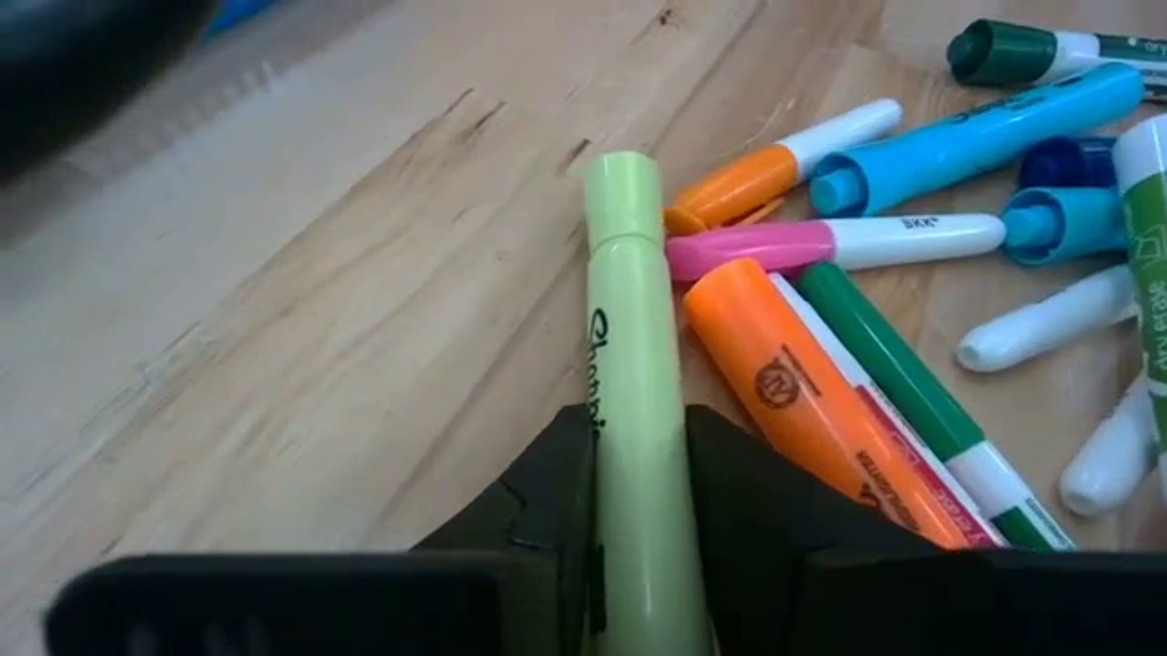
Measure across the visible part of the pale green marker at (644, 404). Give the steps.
True span ~ 1.6 cm
Edge pixels: (589, 406), (682, 403)
Span in pixels = sqrt((682 - 589)**2 + (406 - 403)**2) = 93 px
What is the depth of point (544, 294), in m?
0.128
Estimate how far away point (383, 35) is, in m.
0.171
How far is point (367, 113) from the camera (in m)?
0.152
